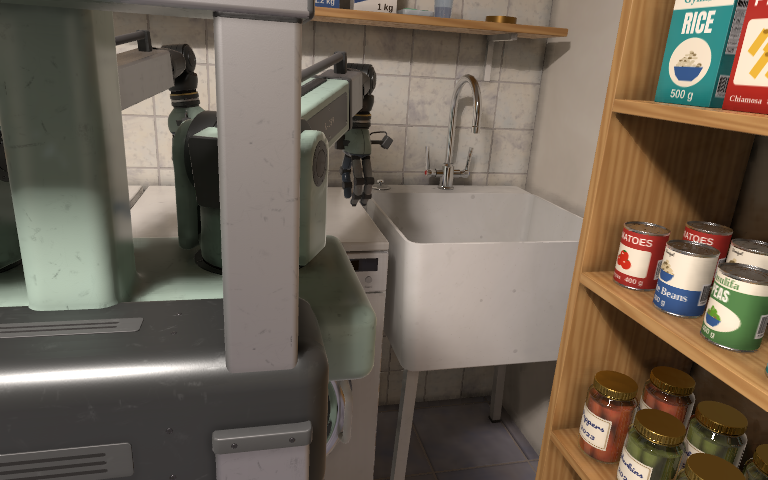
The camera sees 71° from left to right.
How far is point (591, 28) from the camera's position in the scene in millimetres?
1503

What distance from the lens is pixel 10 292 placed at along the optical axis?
556 mm

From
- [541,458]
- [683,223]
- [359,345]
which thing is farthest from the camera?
[541,458]

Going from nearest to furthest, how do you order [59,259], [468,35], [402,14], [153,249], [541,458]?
[59,259]
[153,249]
[541,458]
[402,14]
[468,35]

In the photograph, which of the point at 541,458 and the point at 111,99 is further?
the point at 541,458

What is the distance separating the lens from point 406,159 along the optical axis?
174.5 cm

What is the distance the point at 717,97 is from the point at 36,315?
0.919 meters

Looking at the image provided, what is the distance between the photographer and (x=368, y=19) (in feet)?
4.568

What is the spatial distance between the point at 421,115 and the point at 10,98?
136.8cm

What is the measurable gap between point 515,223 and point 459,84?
490 millimetres

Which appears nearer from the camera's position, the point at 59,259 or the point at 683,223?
the point at 59,259

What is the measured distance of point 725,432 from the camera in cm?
92.0

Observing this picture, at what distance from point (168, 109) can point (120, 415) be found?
4.215ft

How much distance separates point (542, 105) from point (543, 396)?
965 mm

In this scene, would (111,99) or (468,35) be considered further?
(468,35)

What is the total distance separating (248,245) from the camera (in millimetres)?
415

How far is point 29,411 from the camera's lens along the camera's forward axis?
41.2cm

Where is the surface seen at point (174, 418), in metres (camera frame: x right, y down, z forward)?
(-0.173, 0.147, 0.442)

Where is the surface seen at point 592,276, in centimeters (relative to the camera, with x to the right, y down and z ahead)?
(39.0, 6.8, 100.0)

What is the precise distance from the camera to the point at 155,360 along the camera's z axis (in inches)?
17.30

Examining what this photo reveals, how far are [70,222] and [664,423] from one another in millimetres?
935

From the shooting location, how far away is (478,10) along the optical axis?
164.6 cm

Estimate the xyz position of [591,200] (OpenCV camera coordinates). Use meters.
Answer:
(0.382, -0.073, 0.985)
